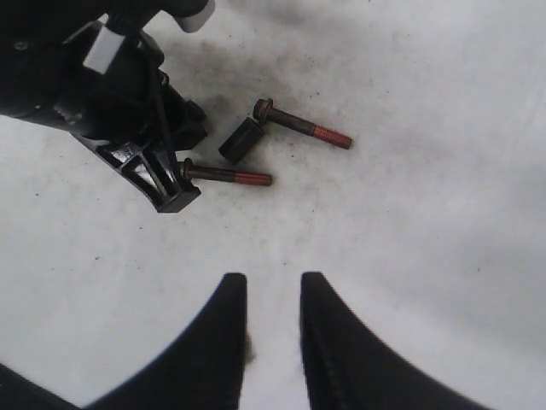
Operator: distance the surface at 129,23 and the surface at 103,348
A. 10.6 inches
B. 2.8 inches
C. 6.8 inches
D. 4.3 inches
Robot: A
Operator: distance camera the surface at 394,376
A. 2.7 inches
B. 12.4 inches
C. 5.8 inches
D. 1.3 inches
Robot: A
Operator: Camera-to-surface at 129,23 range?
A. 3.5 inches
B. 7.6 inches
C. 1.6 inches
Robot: B
